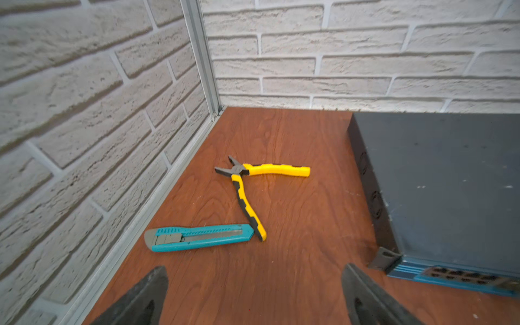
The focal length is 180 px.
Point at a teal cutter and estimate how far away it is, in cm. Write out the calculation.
Location: (168, 238)
Edges: (144, 241), (253, 232)
Size in pixels = √((253 − 144)² + (241 − 232)²) = 109 px
Actual size ≈ 15.7 cm
Depth = focal length × actual size / size in pixels = 180 × 15.7 / 109 = 25.9 cm
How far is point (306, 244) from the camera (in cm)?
25.0
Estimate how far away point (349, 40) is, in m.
0.410
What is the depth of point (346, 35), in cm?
40.6
